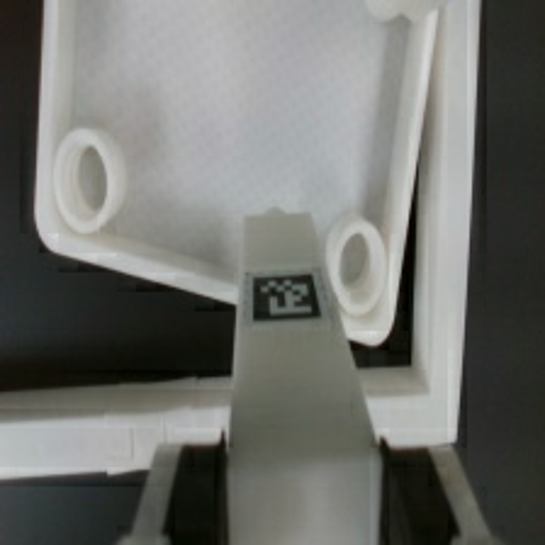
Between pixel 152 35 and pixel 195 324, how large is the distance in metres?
0.108

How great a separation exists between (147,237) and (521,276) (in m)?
0.264

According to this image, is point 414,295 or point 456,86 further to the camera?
point 414,295

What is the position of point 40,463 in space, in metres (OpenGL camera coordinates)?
(-0.144, -0.067, -0.235)

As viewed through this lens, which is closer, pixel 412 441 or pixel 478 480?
pixel 412 441

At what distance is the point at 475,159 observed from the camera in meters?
0.267

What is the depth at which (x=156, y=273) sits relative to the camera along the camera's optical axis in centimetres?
23.2

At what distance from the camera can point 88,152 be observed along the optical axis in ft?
0.790

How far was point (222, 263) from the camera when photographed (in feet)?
0.841

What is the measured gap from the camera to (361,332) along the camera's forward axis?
241 millimetres

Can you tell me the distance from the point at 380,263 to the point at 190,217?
12.3 cm

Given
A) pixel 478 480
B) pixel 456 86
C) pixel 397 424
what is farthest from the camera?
pixel 478 480

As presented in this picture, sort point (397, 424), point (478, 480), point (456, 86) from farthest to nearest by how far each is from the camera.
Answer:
point (478, 480) → point (397, 424) → point (456, 86)

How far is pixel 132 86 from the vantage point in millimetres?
240

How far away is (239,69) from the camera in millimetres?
244

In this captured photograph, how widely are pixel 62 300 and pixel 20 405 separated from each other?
44 mm

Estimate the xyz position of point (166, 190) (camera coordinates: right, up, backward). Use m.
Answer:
(-0.071, 0.028, -0.249)

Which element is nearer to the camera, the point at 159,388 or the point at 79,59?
the point at 79,59

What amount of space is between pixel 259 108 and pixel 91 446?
0.520 ft

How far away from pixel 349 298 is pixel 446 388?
75 millimetres

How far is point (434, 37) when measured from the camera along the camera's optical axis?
0.230m

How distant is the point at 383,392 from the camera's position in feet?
0.844

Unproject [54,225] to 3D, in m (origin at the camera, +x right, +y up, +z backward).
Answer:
(-0.127, 0.014, -0.222)
